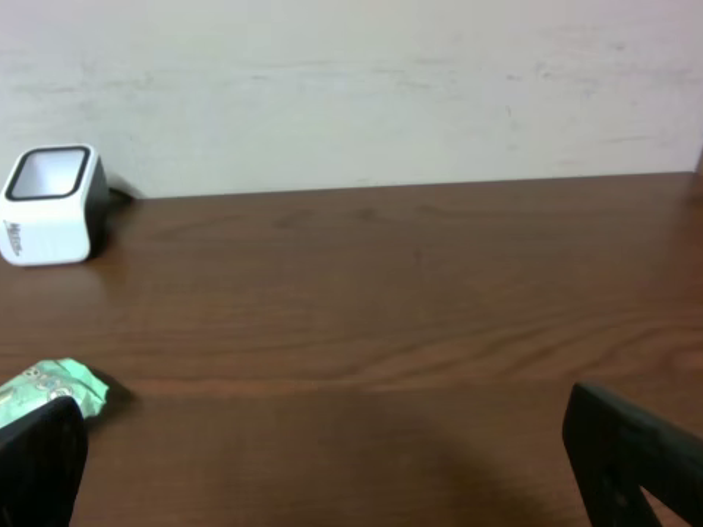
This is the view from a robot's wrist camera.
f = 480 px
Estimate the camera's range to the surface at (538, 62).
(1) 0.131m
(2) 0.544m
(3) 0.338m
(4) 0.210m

2

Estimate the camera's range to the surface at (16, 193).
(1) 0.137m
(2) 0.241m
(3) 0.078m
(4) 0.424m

4

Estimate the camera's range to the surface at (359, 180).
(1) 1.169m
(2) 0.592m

2

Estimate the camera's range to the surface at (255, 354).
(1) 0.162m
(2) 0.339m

2

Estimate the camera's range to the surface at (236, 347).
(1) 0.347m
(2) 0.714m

1

